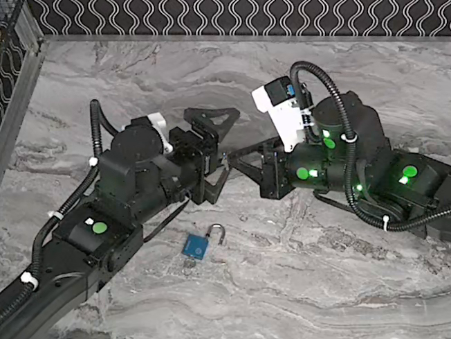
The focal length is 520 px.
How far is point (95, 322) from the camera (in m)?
0.834
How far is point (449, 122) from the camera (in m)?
1.077
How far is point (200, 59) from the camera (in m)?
1.190
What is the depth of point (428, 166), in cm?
56.7
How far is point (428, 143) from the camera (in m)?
1.045
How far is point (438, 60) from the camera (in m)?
1.185
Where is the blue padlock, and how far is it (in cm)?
(196, 247), 90.2 cm
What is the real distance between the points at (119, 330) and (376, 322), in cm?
41.5
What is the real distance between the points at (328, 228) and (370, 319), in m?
0.163
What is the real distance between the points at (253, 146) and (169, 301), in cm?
35.5
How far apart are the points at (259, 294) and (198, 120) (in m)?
0.362
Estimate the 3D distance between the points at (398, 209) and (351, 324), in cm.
37.5
